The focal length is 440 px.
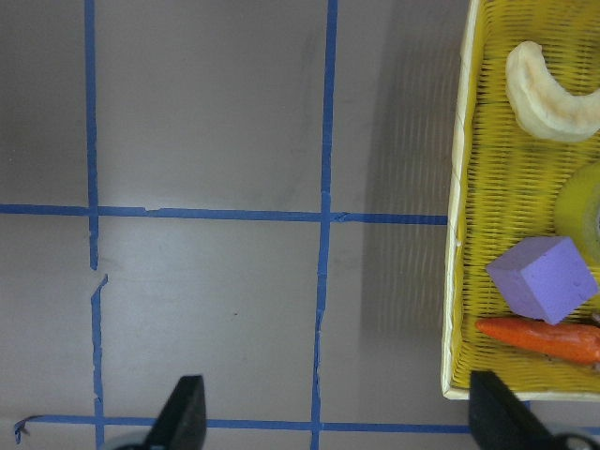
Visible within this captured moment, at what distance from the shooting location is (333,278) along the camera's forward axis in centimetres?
46.8

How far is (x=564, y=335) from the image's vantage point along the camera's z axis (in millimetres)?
440

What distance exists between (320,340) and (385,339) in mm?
72

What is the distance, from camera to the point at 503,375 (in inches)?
16.90

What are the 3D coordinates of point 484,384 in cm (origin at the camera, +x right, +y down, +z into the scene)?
(5.7, 4.9, 13.4)

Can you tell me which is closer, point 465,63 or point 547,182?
point 465,63

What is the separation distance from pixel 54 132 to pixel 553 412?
62.4cm

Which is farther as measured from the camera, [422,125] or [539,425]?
[422,125]

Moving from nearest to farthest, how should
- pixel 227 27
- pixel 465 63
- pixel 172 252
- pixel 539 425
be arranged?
pixel 539 425
pixel 465 63
pixel 227 27
pixel 172 252

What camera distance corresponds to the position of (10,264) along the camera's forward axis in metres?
0.467

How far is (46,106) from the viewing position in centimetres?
44.4

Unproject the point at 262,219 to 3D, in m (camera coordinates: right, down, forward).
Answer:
(-0.040, -0.007, 0.460)

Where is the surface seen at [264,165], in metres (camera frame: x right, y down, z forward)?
(-0.038, -0.064, 0.453)

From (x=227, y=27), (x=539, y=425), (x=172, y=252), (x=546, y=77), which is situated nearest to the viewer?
(x=539, y=425)

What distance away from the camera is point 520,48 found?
0.407 meters

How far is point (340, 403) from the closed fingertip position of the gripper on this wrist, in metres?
0.357

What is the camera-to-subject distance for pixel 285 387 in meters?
0.484

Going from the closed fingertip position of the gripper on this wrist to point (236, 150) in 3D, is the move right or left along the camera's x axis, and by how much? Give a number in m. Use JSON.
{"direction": "left", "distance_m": 0.079}

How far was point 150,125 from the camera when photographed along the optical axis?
0.447 meters

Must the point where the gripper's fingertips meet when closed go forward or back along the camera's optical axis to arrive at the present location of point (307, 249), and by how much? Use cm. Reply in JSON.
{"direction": "forward", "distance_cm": 30.4}

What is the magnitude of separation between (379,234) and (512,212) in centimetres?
14.0

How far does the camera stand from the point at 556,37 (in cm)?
43.1

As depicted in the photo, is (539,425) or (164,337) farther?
(164,337)

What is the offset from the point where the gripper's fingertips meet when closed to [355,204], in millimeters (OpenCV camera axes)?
(45, -81, 298)

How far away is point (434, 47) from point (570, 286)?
0.264 meters

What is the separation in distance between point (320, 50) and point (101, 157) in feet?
0.821

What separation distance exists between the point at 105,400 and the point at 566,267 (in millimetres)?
497
